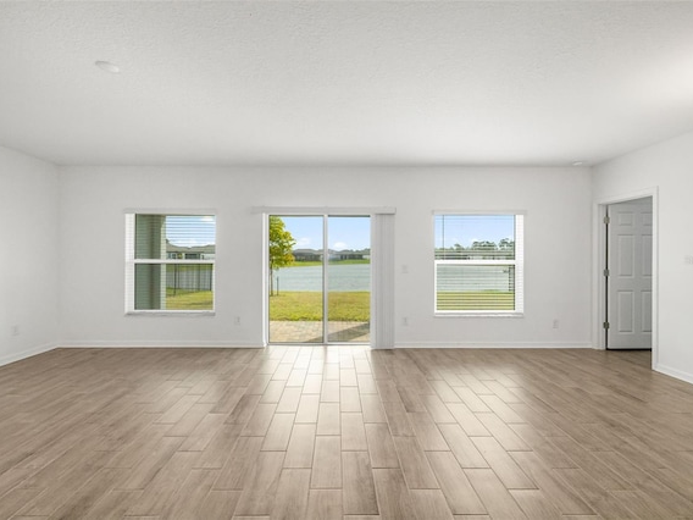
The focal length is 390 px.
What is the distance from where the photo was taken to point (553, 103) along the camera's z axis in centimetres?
355

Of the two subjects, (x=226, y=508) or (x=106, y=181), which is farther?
(x=106, y=181)

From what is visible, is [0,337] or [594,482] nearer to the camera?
[594,482]

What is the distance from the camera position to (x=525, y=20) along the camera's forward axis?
2320 mm

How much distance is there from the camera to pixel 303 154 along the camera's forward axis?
17.1 feet

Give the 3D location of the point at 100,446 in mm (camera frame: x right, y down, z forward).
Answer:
(-1701, 1287, 2694)

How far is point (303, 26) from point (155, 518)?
110 inches

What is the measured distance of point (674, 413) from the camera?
11.2 feet

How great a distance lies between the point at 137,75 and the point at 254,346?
3985 millimetres

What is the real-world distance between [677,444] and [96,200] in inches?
281

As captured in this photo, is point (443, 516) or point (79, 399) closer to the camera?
point (443, 516)

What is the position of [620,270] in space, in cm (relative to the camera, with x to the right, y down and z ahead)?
(397, 15, 582)

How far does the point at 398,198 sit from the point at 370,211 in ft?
1.55

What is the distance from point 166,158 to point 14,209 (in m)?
2.01

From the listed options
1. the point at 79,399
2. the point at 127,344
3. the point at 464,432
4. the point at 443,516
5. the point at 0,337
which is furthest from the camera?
the point at 127,344

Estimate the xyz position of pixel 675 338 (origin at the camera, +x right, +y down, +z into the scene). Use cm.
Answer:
(374, 90, 458)

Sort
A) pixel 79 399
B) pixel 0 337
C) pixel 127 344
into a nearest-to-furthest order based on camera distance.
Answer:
pixel 79 399 < pixel 0 337 < pixel 127 344

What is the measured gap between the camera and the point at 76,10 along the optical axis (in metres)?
2.19

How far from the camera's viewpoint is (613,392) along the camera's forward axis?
12.9 ft

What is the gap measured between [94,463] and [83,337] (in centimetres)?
410

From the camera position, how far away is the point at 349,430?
118 inches

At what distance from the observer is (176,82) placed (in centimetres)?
309

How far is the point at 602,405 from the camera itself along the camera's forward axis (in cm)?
355
